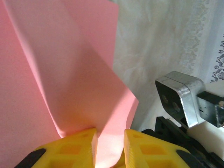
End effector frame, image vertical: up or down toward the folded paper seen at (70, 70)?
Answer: The gripper should go up.
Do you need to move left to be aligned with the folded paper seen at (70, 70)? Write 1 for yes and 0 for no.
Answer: 1
